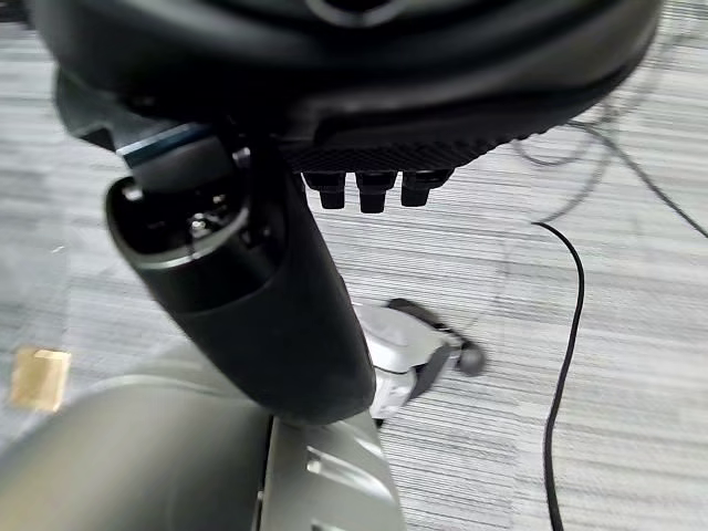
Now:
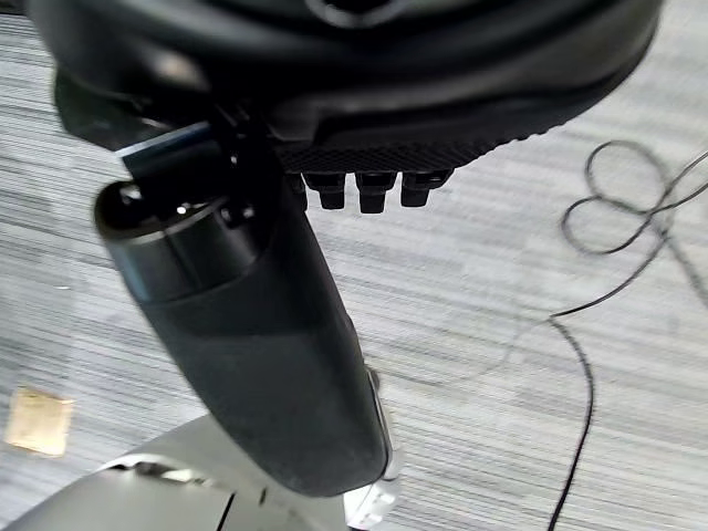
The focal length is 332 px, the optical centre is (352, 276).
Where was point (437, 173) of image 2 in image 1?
on the gripper
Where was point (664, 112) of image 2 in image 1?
hidden
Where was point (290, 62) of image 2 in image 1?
on the gripper
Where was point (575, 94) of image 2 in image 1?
on the gripper
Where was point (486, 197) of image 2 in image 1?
hidden
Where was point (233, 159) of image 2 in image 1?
on the gripper
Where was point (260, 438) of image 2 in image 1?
on the gripper
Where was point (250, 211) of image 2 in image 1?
on the gripper
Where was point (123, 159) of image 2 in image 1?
on the gripper
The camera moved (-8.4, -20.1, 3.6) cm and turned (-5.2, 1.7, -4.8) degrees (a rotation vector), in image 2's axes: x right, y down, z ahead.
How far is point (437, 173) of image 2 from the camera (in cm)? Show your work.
Match in image 1: it moves with the camera, so can't triangulate
Depth: about 9.7 cm
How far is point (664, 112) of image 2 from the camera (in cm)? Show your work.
Match in image 1: hidden, so can't triangulate
Depth: about 63.3 cm
